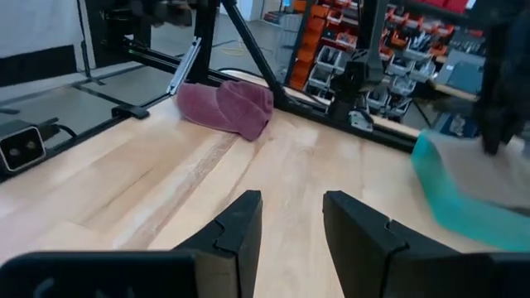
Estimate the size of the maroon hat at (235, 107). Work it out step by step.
Actual size ≈ 18.9 cm
Opposite edges: (179, 89), (270, 118)
Apparent size = √((270 - 179)² + (118 - 89)²) = 96 px
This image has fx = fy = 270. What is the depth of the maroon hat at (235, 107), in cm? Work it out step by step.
Depth = focal length × actual size / apparent size = 270 × 18.9 / 96 = 53.2 cm
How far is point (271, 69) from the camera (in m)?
0.638
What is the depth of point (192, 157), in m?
0.422
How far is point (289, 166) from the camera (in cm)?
46.5
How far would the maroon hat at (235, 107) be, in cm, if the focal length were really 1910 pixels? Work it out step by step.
Depth = focal length × actual size / apparent size = 1910 × 18.9 / 96 = 376.0 cm
